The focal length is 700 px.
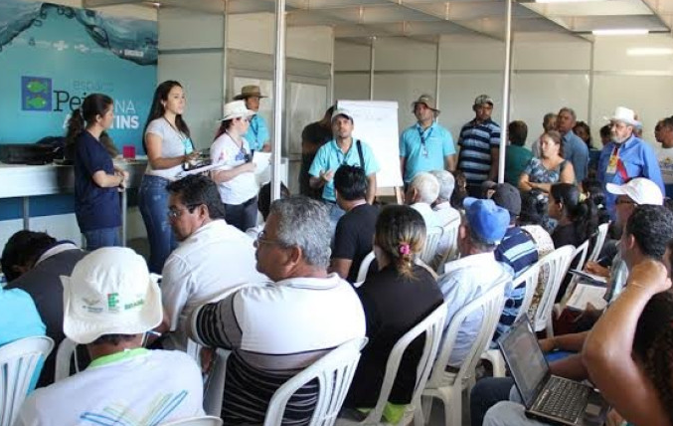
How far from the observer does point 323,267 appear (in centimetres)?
207

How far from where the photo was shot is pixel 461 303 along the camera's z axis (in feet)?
8.74

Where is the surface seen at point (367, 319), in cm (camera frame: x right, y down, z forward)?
(10, 35, 226)

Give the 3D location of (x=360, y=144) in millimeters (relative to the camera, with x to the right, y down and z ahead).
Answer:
(174, -495, 5047)

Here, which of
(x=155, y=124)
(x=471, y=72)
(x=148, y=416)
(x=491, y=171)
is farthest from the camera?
(x=471, y=72)

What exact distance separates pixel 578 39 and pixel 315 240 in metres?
8.08

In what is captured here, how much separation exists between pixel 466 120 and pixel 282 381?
27.3 ft

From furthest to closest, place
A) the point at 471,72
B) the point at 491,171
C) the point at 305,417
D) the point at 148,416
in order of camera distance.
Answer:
the point at 471,72 > the point at 491,171 > the point at 305,417 > the point at 148,416

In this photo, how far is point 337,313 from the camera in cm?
192

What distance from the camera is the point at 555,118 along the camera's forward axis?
24.7 ft

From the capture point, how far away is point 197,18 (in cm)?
779

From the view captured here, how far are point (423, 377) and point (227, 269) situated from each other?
0.74 meters

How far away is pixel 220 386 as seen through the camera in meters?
2.15

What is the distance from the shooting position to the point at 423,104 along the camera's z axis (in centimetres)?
618

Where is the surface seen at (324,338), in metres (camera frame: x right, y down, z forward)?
(-0.03, 0.34, 1.88)

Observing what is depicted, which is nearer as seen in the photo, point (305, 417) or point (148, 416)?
point (148, 416)

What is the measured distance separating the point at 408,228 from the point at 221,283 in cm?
66

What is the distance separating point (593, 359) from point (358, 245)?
6.14 feet

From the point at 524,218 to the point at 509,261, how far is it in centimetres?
92

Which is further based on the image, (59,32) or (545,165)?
(59,32)

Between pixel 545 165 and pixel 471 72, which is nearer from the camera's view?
pixel 545 165

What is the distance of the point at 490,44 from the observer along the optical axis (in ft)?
31.5

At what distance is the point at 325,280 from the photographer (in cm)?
197
